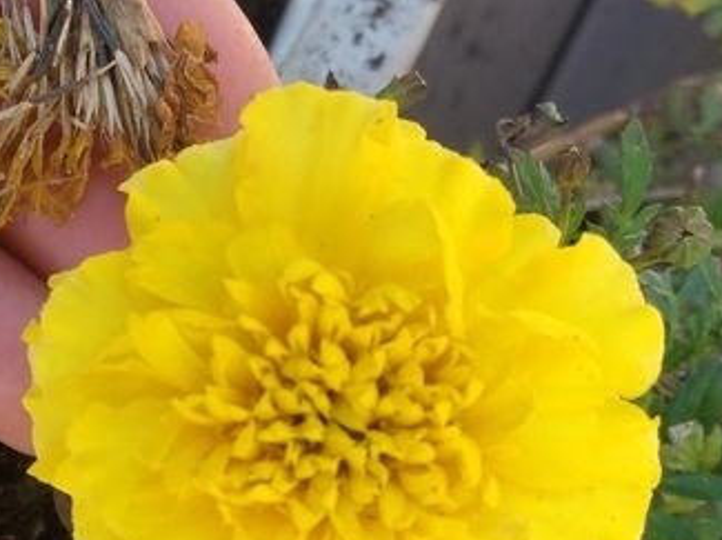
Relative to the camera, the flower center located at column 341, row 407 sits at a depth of 24.9 cm.
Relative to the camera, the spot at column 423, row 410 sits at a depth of 24.7 cm.
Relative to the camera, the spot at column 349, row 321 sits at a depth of 24.7 cm.
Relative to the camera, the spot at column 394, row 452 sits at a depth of 24.8 cm.
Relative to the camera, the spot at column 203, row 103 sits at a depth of 29.8 cm.
